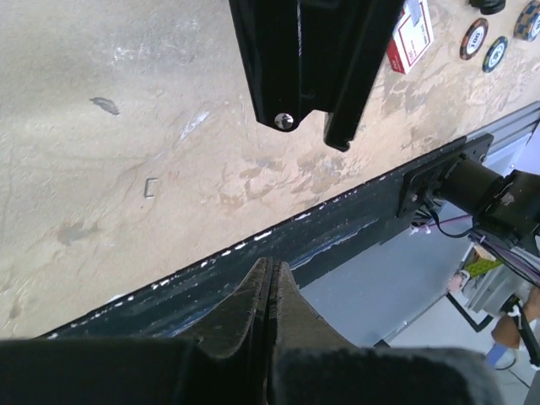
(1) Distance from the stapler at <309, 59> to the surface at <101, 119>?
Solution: 12.7 centimeters
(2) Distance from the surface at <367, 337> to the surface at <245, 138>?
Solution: 61.1 centimeters
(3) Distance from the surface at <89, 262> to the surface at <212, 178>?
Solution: 9.3 centimeters
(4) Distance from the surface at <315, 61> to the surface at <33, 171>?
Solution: 15.2 centimeters
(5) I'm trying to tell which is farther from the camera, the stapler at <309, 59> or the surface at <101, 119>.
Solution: the surface at <101, 119>
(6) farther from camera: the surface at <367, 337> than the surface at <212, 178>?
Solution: yes
